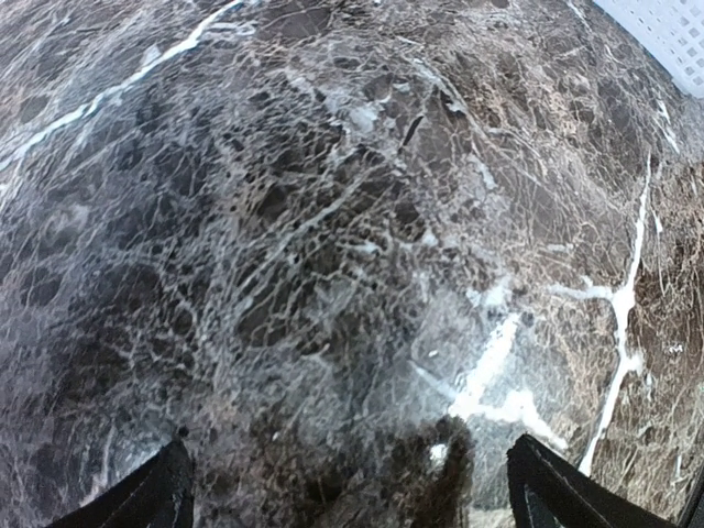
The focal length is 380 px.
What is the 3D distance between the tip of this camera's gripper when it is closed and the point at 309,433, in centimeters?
1.7

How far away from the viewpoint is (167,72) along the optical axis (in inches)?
5.04

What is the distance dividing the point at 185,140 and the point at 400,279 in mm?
89

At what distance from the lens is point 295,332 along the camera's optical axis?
11.1 centimetres

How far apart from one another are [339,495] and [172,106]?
0.137 meters

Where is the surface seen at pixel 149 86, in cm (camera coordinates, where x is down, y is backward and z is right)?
(-7.1, -12.5, -7.7)

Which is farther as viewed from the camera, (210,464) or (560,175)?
(560,175)

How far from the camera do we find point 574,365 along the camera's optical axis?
12.0cm

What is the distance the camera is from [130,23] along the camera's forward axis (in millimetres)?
133

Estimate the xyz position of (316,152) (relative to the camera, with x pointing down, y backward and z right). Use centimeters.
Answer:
(-3.9, -12.7, -0.9)

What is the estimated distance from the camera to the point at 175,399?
10.0cm

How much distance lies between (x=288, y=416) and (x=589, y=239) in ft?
0.441

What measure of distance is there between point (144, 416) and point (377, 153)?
117 mm

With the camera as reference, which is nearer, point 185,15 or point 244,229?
point 244,229

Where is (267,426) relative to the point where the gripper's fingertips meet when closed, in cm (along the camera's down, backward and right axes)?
(-0.7, -1.0, -2.4)

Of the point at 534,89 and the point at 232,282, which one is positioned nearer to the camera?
the point at 232,282

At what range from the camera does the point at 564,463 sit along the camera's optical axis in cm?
7.3

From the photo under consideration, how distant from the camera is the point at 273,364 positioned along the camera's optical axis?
0.107 m

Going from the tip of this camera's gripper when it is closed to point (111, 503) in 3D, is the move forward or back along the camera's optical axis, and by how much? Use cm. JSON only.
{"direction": "back", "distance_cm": 3.4}

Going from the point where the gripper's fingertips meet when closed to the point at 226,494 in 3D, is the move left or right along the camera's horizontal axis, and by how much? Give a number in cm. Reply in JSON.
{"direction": "left", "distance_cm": 3.7}

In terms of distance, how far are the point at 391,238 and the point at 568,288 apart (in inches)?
2.88

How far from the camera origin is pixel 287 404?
105mm

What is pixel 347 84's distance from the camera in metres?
0.136

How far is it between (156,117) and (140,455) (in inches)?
4.63

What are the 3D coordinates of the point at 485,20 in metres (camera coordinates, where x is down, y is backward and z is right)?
(-0.131, -0.162, 0.076)
